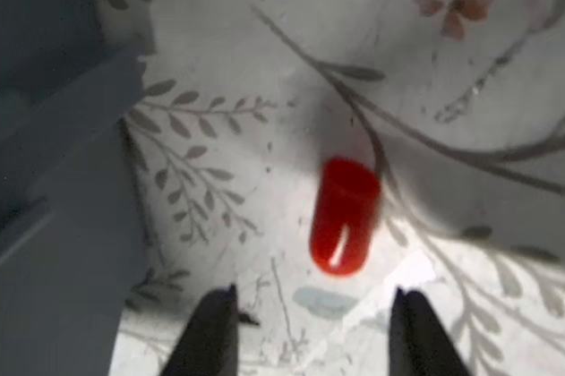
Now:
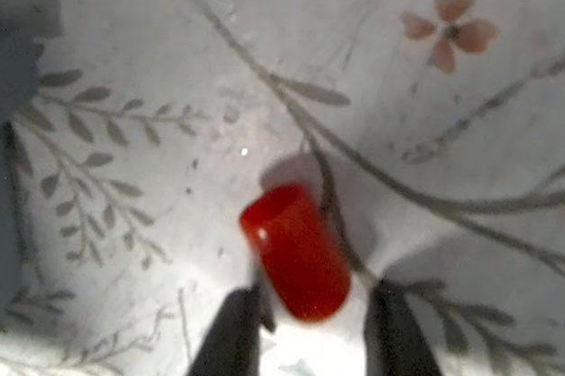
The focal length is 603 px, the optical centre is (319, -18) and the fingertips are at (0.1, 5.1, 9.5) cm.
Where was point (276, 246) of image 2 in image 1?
[342, 211]
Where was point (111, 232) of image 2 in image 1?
[212, 213]
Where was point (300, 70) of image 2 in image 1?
[341, 55]
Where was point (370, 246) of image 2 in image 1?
[421, 201]
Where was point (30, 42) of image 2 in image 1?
[135, 60]
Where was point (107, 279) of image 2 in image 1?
[214, 255]
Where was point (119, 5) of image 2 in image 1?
[197, 22]
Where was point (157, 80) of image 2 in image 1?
[232, 78]
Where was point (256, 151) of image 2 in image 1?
[316, 129]
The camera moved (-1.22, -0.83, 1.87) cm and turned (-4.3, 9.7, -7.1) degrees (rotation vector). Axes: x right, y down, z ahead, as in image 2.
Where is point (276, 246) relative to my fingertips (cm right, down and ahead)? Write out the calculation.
In image 1: (342, 211)
Lens distortion: small
Corrected for the turn = (342, 211) rotated by (4.3, -9.7, 7.1) degrees = (215, 158)
Parallax in y = 158 - 246 = -88 px
Pixels from centre = 158 - (-18) = 176 px
Depth = (focal length · move down - pixels from centre · move ahead) / parallax = (603 · (-0.83) - 176 · 1.87) / (-88) = (-500.49 - 329.12) / (-88) = -829.61 / (-88) = 9.4 cm
Right of the camera ≈ -0.7 cm
Down from the camera ≈ 3.9 cm
From the fingertips = (right, down, depth) - fingertips = (-0.7, 3.9, 9.4) - (0.1, 5.1, 9.5) = (-0.8, -1.2, -0.1) cm
Between the fingers? maybe
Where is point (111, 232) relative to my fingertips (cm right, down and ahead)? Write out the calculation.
In image 1: (212, 213)
Lens distortion: small
Corrected for the turn = (212, 213) rotated by (4.3, -9.7, 7.1) degrees = (81, 151)
Parallax in y = 151 - 232 = -81 px
Pixels from centre = 151 - (-18) = 169 px
Depth = (focal length · move down - pixels from centre · move ahead) / parallax = (603 · (-0.83) - 169 · 1.87) / (-81) = (-500.49 - 316.03) / (-81) = -816.52 / (-81) = 10.1 cm
Right of the camera ≈ -3.5 cm
Down from the camera ≈ 3.9 cm
From the fingertips = (right, down, depth) - fingertips = (-3.5, 3.9, 10.1) - (0.1, 5.1, 9.5) = (-3.6, -1.2, 0.6) cm
Between the fingers? maybe
